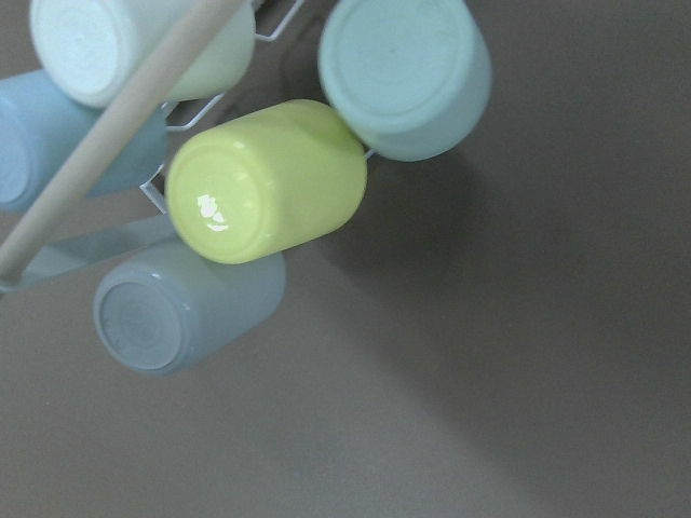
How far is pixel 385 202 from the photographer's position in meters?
0.36

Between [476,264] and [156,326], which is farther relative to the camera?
[476,264]

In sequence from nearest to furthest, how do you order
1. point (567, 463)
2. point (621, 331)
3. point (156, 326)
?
point (156, 326)
point (621, 331)
point (567, 463)

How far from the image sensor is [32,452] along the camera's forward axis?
1.588 feet

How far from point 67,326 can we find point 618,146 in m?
0.46

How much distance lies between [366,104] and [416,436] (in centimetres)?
27.2

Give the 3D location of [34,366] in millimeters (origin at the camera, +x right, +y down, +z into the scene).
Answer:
(-287, 97, 460)

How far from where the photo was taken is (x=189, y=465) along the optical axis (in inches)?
17.61

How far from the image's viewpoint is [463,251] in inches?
14.03

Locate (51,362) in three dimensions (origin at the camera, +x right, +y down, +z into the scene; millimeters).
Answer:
(-267, 92, 455)

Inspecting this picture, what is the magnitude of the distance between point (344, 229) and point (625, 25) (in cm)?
22.1

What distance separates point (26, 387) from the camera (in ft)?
1.53

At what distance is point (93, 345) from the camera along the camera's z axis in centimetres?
44.1

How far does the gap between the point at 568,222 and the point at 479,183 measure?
6.4 cm

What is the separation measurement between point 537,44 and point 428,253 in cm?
15.3

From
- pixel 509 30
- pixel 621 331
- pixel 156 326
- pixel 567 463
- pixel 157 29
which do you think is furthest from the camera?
pixel 567 463

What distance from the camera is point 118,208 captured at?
407mm

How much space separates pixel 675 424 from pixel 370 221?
25.8cm

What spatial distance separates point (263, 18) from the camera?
0.35 metres

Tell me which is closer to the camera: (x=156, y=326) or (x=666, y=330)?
(x=156, y=326)

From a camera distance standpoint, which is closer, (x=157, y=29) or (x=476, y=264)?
(x=157, y=29)

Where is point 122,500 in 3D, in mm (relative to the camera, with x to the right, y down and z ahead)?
(-211, 227, 473)

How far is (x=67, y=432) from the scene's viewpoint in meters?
0.47
